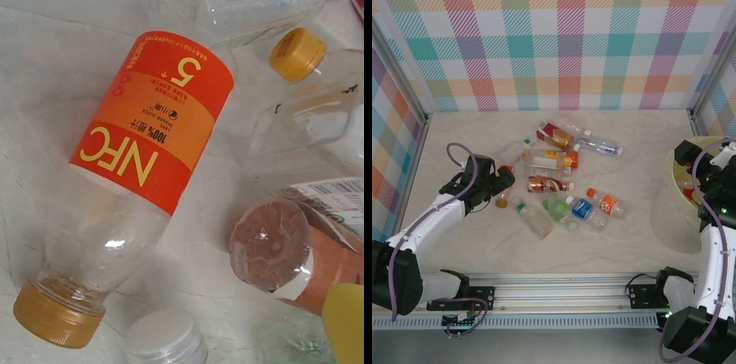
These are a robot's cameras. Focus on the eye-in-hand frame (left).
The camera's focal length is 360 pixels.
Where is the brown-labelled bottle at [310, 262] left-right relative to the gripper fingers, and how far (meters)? right: 0.084 meters
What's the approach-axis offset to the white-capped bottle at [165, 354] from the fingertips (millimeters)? 42 millimeters
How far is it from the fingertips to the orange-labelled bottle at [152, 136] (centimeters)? 8.1 centimeters
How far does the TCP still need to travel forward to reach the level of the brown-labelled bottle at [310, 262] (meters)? 0.070 meters
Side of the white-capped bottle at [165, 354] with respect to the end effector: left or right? right
